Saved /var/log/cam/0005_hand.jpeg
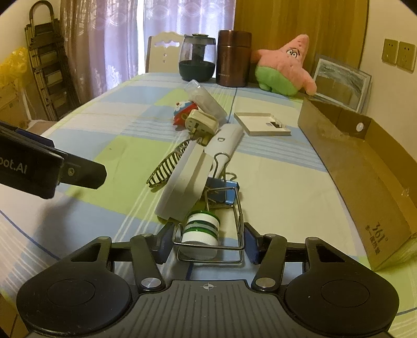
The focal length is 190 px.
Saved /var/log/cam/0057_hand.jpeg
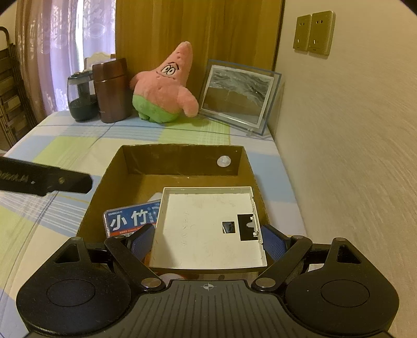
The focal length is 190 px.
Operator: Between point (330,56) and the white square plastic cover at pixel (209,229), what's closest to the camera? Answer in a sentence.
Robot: The white square plastic cover at pixel (209,229) is the nearer one.
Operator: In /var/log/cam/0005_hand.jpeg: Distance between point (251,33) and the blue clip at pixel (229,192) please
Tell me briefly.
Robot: 55.2 centimetres or so.
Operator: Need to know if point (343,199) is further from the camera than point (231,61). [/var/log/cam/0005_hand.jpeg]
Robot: no
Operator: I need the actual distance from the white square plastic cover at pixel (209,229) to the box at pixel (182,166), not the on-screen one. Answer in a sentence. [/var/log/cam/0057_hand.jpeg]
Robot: It's about 20.9 centimetres.
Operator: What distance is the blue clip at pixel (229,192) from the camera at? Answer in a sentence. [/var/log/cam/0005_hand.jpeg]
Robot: I'd say 19.7 centimetres.
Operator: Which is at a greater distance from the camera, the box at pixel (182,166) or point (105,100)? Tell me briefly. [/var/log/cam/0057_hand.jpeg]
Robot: Looks like point (105,100).
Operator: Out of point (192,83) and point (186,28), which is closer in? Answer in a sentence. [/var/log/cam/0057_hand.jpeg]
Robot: Point (186,28) is in front.
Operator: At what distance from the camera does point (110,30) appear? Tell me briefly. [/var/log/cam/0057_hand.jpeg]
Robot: Depth: 98.7 centimetres.
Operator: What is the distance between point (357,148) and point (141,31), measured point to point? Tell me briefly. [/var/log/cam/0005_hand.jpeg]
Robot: Close to 169.6 centimetres.
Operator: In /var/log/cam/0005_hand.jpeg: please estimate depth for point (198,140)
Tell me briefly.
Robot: Around 29.7 centimetres.
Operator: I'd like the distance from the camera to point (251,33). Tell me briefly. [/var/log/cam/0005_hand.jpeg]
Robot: Around 46.7 centimetres.
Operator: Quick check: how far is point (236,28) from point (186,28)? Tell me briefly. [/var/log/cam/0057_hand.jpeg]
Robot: Best guess: 14.3 centimetres.
